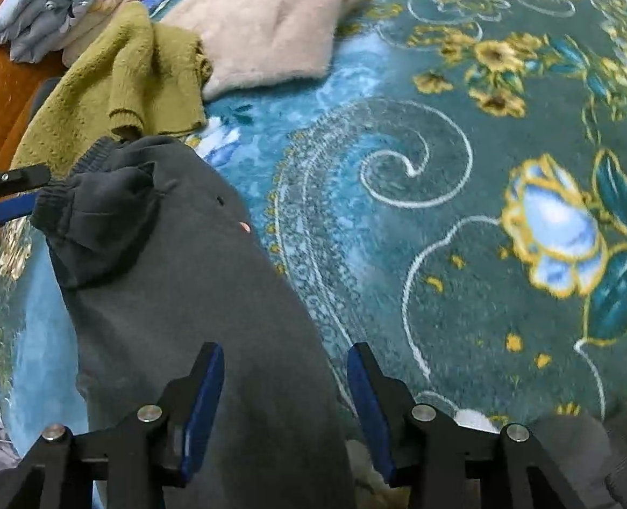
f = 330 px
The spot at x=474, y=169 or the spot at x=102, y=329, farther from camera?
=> spot at x=102, y=329
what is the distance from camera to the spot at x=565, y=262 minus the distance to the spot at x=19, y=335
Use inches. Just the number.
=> -10.6
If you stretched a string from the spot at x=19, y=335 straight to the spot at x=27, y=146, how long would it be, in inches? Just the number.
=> 14.7
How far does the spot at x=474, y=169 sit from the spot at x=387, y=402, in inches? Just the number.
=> 6.7
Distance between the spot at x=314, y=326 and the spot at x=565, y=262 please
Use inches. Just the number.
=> 6.3
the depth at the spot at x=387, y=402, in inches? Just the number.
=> 3.3
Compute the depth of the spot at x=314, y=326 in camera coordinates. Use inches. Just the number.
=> 7.9
